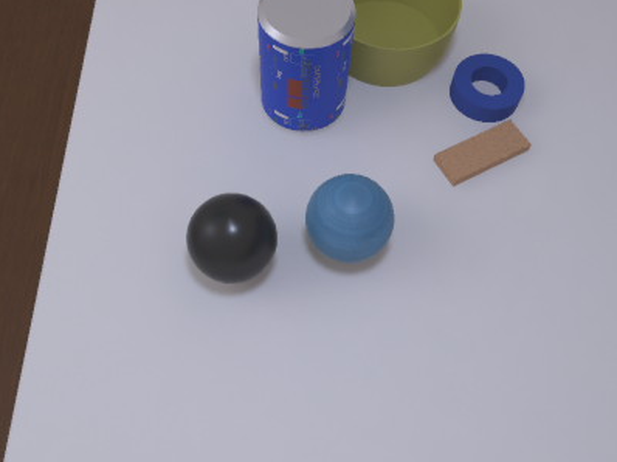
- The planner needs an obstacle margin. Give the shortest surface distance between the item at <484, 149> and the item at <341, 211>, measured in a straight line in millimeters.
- About 72 mm.
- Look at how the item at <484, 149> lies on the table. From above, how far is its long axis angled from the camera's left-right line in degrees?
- About 29°.
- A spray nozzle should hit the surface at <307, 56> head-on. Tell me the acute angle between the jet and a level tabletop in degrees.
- About 0°.
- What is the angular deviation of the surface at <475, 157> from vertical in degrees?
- About 90°.
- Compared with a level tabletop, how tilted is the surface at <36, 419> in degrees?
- About 0°.
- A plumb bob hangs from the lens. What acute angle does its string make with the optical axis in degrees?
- About 28°.
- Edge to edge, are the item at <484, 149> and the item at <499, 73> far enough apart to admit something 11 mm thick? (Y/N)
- N.
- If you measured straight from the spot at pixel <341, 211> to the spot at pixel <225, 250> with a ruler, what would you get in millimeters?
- About 86 mm.
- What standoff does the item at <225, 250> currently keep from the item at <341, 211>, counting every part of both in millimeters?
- About 22 mm.
